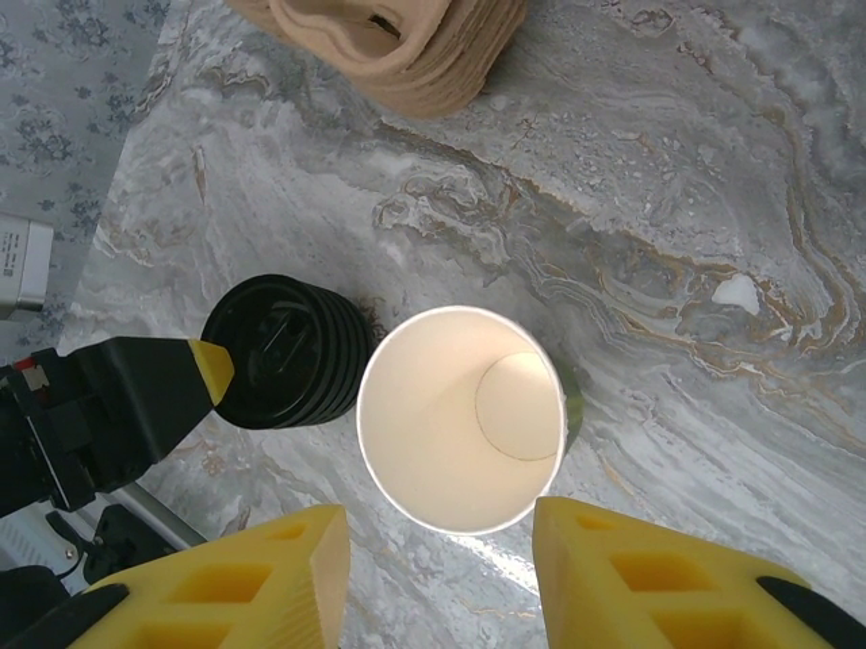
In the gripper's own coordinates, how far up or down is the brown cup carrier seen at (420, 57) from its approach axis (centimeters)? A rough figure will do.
8cm up
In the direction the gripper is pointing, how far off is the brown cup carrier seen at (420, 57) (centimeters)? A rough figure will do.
21cm
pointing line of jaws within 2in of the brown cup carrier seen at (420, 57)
no
